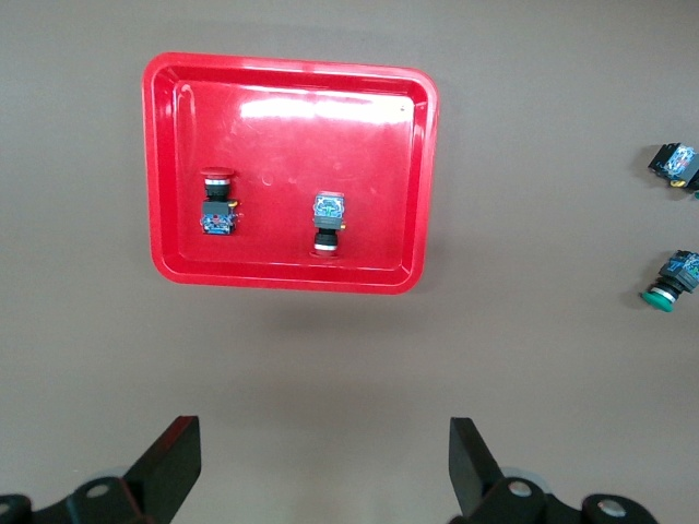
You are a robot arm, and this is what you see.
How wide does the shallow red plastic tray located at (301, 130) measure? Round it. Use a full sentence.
Side to side, the width of the shallow red plastic tray located at (301, 130) is about 0.33m.
